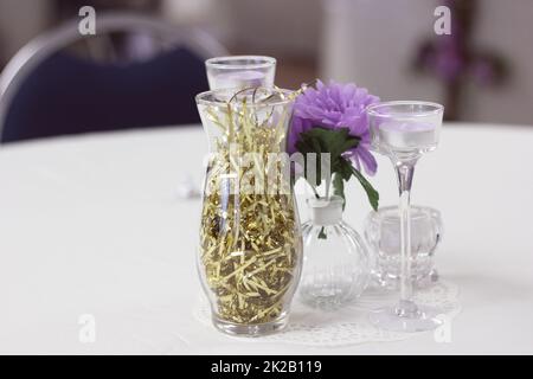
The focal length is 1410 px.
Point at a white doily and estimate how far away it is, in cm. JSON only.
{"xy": [348, 318], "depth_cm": 128.9}
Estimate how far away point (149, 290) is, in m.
1.37
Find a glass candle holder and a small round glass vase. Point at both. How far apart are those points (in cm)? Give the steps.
Glass candle holder: at (405, 153), depth: about 124.2 cm
Small round glass vase: at (332, 257), depth: about 131.7 cm
Offset in the image plane: about 11.3 cm
Depth offset = 131.7 - 124.2 = 7.5 cm
Straight-line distance = sqrt(offset in the image plane^2 + depth offset^2) = sqrt(11.3^2 + 7.5^2) = 13.6 cm
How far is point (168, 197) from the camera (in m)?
1.71
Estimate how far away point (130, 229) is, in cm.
157.0
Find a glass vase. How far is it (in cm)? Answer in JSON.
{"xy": [249, 211], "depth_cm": 122.2}
